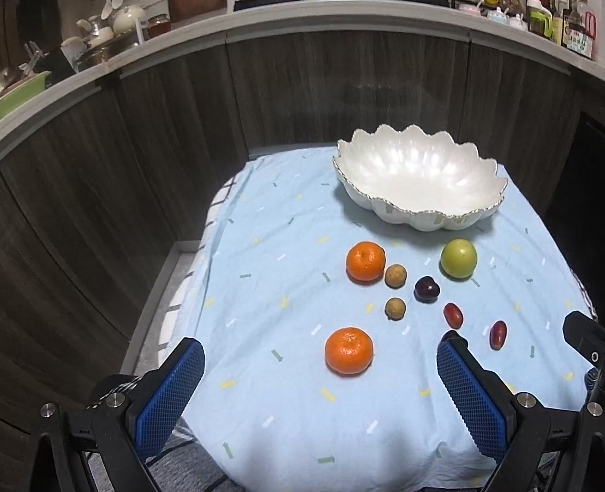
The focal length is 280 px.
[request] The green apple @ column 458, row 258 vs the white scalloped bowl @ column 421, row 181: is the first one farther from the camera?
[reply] Nope
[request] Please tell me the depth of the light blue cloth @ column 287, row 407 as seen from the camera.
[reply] 23.4 centimetres
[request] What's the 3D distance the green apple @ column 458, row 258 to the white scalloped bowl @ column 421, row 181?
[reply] 21.8 centimetres
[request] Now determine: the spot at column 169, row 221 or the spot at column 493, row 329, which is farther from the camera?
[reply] The spot at column 169, row 221
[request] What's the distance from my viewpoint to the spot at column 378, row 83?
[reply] 59.2 centimetres
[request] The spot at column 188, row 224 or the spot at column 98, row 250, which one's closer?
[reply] The spot at column 98, row 250
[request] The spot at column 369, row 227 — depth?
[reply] 40.3 centimetres
